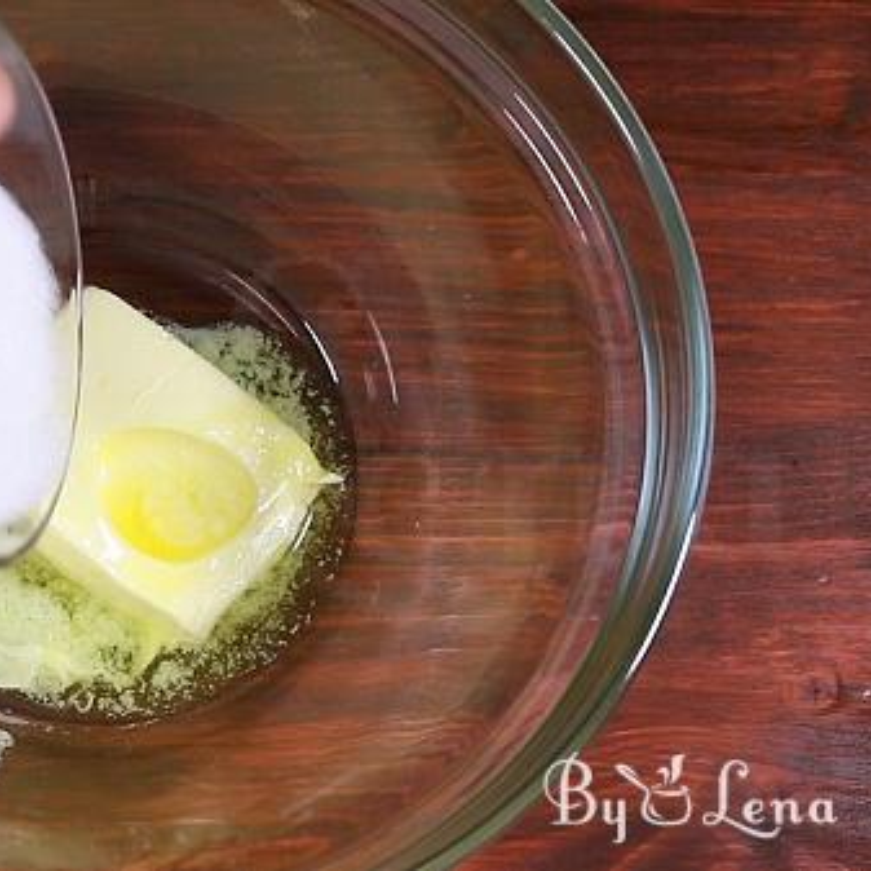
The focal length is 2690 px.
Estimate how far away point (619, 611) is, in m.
0.560
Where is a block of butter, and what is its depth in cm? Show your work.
Location: (174, 479)
Opposite edges: (115, 295), (208, 634)
Size in pixels = √((208 - 115)² + (634 - 295)²) = 352 px
True size ≈ 7.8 cm
Depth = focal length · true size / size in pixels = 2690 · 7.8 / 352 = 59.6 cm
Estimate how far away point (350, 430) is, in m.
0.626
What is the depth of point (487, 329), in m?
0.600
